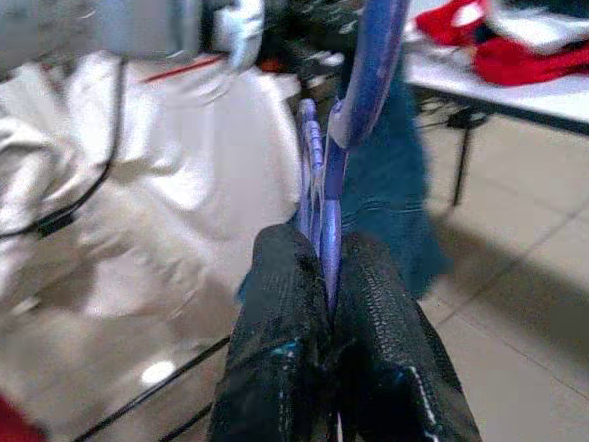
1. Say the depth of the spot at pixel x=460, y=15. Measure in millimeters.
488 mm
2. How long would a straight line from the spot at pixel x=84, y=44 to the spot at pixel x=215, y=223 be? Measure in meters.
0.553 m
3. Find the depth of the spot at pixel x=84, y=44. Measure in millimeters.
216 mm
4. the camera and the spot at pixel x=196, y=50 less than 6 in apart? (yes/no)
no
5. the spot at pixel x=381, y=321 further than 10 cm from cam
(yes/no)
no
